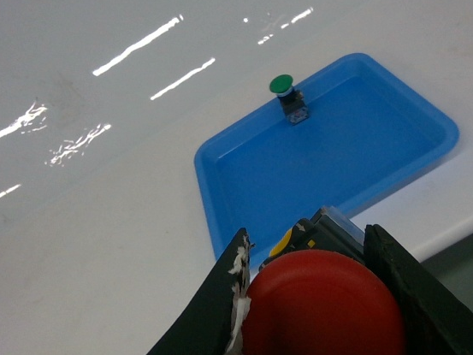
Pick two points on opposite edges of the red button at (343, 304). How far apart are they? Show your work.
Physical span ≈ 3.2 cm
Edge pixels: (251, 304), (397, 304)
Apparent span = 397 - 251 = 146 px
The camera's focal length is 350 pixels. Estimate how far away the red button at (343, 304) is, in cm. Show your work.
Depth = focal length × physical span / apparent span = 350 × 3.2 / 146 = 7.7 cm
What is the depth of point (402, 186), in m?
0.40
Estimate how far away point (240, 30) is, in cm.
69.7
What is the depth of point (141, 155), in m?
0.71
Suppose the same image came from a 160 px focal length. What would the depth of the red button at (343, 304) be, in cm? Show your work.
Depth = focal length × physical span / apparent span = 160 × 3.2 / 146 = 3.5 cm
